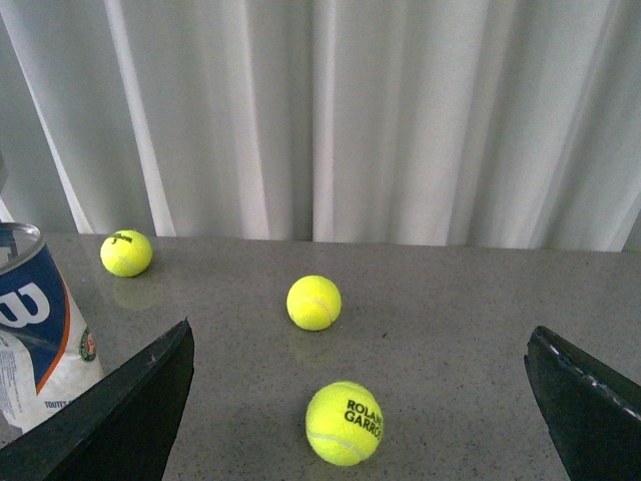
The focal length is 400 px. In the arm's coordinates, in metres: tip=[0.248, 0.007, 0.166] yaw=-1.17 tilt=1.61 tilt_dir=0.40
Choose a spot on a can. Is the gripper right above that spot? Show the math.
Can: at (50, 363)
Spot straight below the gripper: below the picture
Gap right in the picture ≈ -0.204 m
Gap up in the picture ≈ 0.129 m
Picture right, in the arm's axes = (cos(yaw), sin(yaw)) = (cos(-1.17), sin(-1.17)) = (0.390, -0.921)
Picture up, in the arm's axes = (-sin(yaw), cos(yaw)) = (0.921, 0.390)
Move = gap right * picture right + gap up * picture up = -0.204 * (0.390, -0.921) + 0.129 * (0.921, 0.390) = (0.039, 0.238) m
Goal = tip + move = (0.248, 0.007) + (0.039, 0.238) = (0.287, 0.245) m
Length of the move = sqrt(0.039^2 + 0.238^2) = 0.241 m
Lined up (within 0.02 m)? 0.241 >= 0.02, so no
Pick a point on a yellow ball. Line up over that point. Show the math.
Yellow ball: at (344, 420)
Spot straight below the gripper: below the picture
Gap right in the picture ≈ 0.004 m
Gap up in the picture ≈ 0.143 m
Picture right, in the arm's axes = (cos(yaw), sin(yaw)) = (cos(-1.17), sin(-1.17)) = (0.390, -0.921)
Picture up, in the arm's axes = (-sin(yaw), cos(yaw)) = (0.921, 0.390)
Move = gap right * picture right + gap up * picture up = 0.004 * (0.390, -0.921) + 0.143 * (0.921, 0.390) = (0.133, 0.052) m
Goal = tip + move = (0.248, 0.007) + (0.133, 0.052) = (0.381, 0.059) m
Length of the move = sqrt(0.133^2 + 0.052^2) = 0.143 m
Lined up before moving (within 0.02 m)? 0.143 >= 0.02, so no
